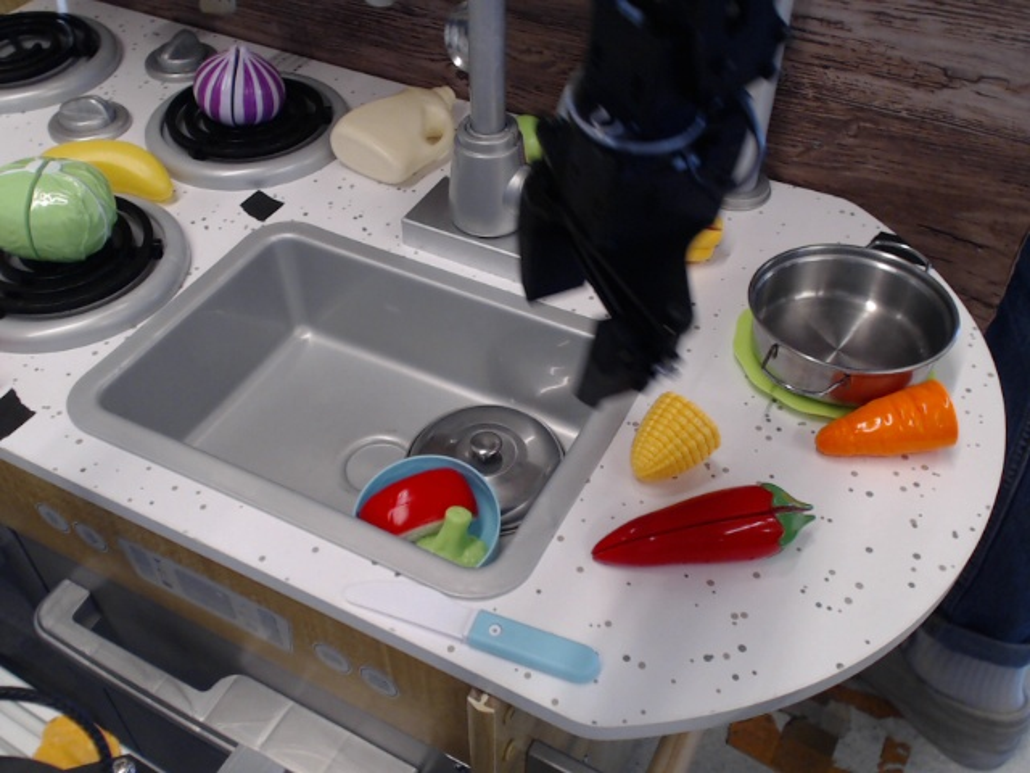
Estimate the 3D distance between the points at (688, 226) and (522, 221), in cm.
6.7
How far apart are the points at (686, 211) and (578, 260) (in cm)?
4.6
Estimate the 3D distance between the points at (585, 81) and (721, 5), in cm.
5.4
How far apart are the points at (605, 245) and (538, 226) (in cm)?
4.8
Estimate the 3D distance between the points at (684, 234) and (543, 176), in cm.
6.1
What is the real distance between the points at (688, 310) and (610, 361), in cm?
3.4
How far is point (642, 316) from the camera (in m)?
0.314
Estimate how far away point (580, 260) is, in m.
0.346
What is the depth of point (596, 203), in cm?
30.7
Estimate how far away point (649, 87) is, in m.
0.266
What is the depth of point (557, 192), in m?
0.351
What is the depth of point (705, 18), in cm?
24.1
